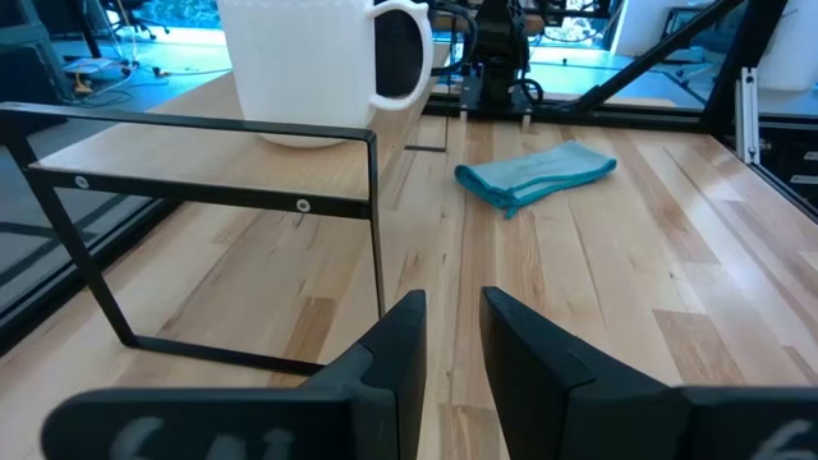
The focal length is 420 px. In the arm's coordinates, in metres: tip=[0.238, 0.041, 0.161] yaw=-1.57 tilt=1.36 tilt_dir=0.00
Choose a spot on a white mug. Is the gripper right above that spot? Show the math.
White mug: pixel (299, 40)
Spot straight below the gripper: below the picture
Gap right in the picture: about -0.070 m
Gap up in the picture: about 0.147 m
Picture right, in the arm's axes = (cos(yaw), sin(yaw)) = (cos(-1.57), sin(-1.57)) = (0.001, -1.000)
Picture up, in the arm's axes = (-sin(yaw), cos(yaw)) = (1.000, 0.001)
Move = gap right * picture right + gap up * picture up = -0.070 * (0.001, -1.000) + 0.147 * (1.000, 0.001) = (0.147, 0.070) m
Goal = tip + move = (0.238, 0.041) + (0.147, 0.070) = (0.385, 0.111) m
Length of the move = sqrt(0.147^2 + 0.070^2) = 0.163 m
Lined up (within 0.02 m)? 0.163 >= 0.02, so no
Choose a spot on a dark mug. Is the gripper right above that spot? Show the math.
Dark mug: pixel (404, 76)
Spot straight below the gripper: below the picture
Gap right in the picture: about -0.017 m
Gap up in the picture: about 0.201 m
Picture right, in the arm's axes = (cos(yaw), sin(yaw)) = (cos(-1.57), sin(-1.57)) = (0.001, -1.000)
Picture up, in the arm's axes = (-sin(yaw), cos(yaw)) = (1.000, 0.001)
Move = gap right * picture right + gap up * picture up = -0.017 * (0.001, -1.000) + 0.201 * (1.000, 0.001) = (0.201, 0.017) m
Goal = tip + move = (0.238, 0.041) + (0.201, 0.017) = (0.439, 0.058) m
Length of the move = sqrt(0.201^2 + 0.017^2) = 0.202 m
Lined up (within 0.02 m)? 0.202 >= 0.02, so no
